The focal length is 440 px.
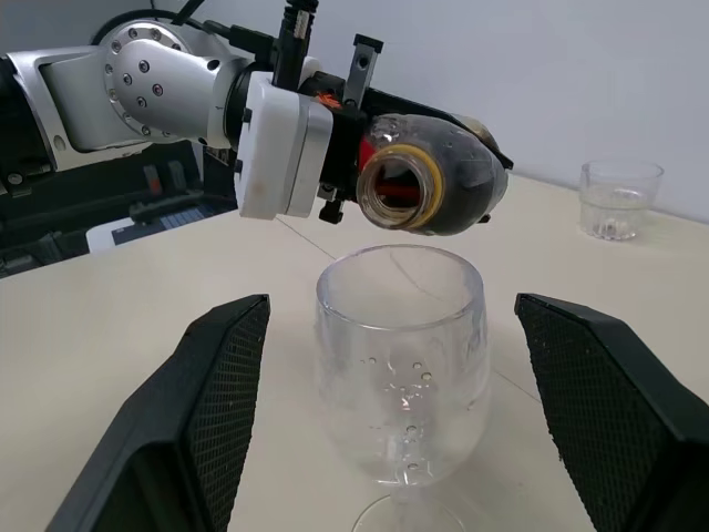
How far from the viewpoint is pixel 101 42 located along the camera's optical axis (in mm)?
247

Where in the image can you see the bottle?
(431, 178)

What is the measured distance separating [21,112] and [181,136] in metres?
0.081

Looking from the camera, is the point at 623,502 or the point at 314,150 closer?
the point at 623,502

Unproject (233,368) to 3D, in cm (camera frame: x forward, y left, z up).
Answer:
(7.6, 1.8, -1.7)

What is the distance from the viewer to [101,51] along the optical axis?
0.238m

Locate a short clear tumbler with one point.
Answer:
[618,201]

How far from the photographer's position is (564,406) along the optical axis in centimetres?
8.1

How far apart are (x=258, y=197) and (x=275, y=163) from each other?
0.059ft

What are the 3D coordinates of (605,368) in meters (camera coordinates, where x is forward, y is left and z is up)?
(0.069, -0.042, -0.016)

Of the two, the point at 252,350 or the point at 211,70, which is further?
the point at 211,70

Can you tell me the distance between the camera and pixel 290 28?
179 millimetres

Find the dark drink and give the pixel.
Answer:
(465, 183)

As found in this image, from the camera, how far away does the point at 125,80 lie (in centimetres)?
24.1

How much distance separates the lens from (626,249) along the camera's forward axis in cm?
52.5

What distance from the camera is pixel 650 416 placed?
0.195ft

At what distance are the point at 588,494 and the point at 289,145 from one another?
15.3 centimetres

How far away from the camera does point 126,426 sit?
0.059 meters
